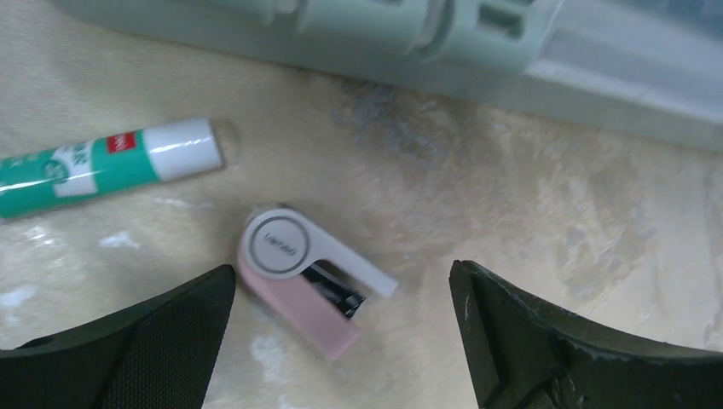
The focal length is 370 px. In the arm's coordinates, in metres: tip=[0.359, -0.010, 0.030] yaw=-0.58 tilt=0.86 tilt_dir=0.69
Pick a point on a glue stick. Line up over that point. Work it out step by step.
Glue stick: pixel (54, 178)
Spot straight below the gripper: (347, 267)
Error right in the picture ~ -0.100 m
Error up in the picture ~ 0.034 m
Picture right, in the arm's axes = (cos(yaw), sin(yaw)) = (cos(-0.58), sin(-0.58)) = (0.836, -0.548)
Picture up, in the arm's axes = (-sin(yaw), cos(yaw)) = (0.548, 0.836)
Move = error right * picture right + error up * picture up = -0.100 * (0.836, -0.548) + 0.034 * (0.548, 0.836) = (-0.065, 0.083) m
New position = tip + move = (0.359, -0.010) + (-0.065, 0.083) = (0.294, 0.073) m
Length of the move = sqrt((-0.065)**2 + 0.083**2) = 0.105 m
Lined up before moving (within 0.02 m)? 0.105 >= 0.02, so no
